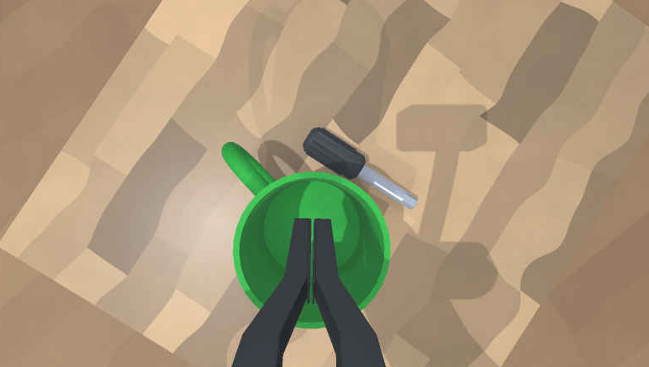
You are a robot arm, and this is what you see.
**Question:** How far does the camera sit from the mug at (305, 201), in inches?
**Answer:** About 8.6 inches.

**Question:** How far does the camera sit from the screwdriver at (350, 164), in inches?
**Answer:** About 8.0 inches.

**Question:** How far does the camera sit from the spot at (160, 252), in inches?
**Answer:** About 8.5 inches.

**Question:** How far does the camera sit from the spot at (614, 106), in inches?
**Answer:** About 9.2 inches.

**Question:** How far does the camera sit from the spot at (601, 181), in inches?
**Answer:** About 9.1 inches.

**Question:** How far does the camera sit from the spot at (455, 177), in inches?
**Answer:** About 8.9 inches.

**Question:** What's the front-to-back distance from the spot at (367, 261) to the spot at (31, 128), relative to the camera, in inches?
**Answer:** About 1.7 inches.

